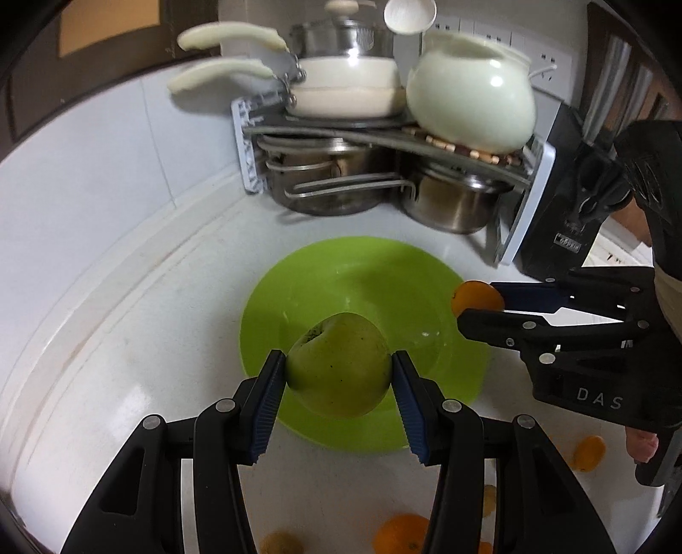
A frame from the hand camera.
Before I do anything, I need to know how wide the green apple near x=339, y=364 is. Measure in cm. ~5 cm
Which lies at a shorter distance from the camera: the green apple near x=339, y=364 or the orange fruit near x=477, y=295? the green apple
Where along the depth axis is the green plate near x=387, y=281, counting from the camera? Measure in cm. ~27 cm
